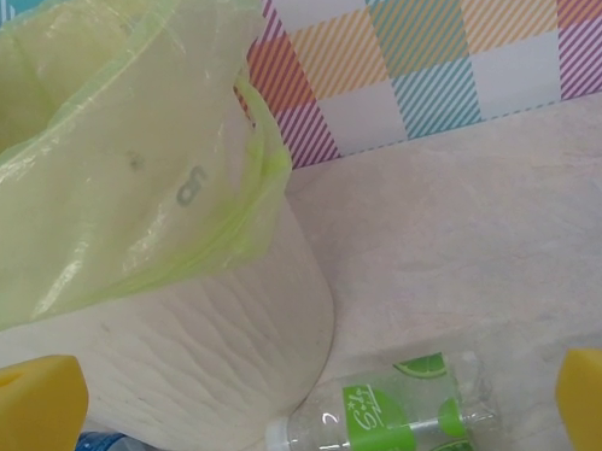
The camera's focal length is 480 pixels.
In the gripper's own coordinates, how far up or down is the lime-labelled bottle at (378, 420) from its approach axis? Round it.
Move the gripper 19 cm down.

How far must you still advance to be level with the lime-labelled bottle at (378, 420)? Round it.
Around 14 cm to go.

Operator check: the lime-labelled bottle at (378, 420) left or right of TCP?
I'd say right.

